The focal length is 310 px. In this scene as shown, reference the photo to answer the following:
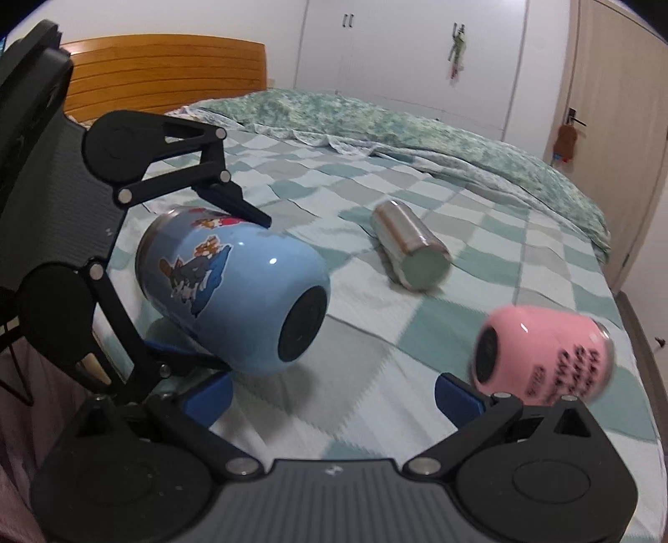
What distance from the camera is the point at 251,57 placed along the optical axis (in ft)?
5.18

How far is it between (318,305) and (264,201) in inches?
14.52

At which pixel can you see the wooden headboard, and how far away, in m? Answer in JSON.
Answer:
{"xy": [167, 71], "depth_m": 1.144}

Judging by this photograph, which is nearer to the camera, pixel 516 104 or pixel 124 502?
pixel 124 502

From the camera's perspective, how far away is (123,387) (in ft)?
0.41

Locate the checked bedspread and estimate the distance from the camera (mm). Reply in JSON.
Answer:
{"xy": [376, 368], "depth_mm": 235}

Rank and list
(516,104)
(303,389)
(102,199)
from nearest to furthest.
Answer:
1. (102,199)
2. (303,389)
3. (516,104)

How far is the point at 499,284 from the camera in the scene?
37.0 cm

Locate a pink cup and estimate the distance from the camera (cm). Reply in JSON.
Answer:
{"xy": [543, 355], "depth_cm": 17.8}

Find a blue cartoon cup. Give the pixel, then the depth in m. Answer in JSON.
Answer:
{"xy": [234, 293], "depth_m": 0.136}

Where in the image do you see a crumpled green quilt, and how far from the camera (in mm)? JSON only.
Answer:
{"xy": [418, 130], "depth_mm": 902}

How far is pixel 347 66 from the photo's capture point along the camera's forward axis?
1.85 m

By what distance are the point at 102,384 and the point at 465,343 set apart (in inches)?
11.04

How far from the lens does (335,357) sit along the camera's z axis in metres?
0.24

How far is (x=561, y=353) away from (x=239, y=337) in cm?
20.8

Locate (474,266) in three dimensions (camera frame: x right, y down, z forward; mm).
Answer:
(196, -52, 408)

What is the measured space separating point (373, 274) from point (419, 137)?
2.559ft

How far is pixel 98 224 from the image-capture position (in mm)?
105

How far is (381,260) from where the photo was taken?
0.38 m

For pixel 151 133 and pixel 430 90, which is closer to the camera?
pixel 151 133

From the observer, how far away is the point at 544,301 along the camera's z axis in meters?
0.34

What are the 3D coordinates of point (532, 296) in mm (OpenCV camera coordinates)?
(262, -9, 353)

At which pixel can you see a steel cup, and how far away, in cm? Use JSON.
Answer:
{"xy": [411, 251], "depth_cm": 31.6}
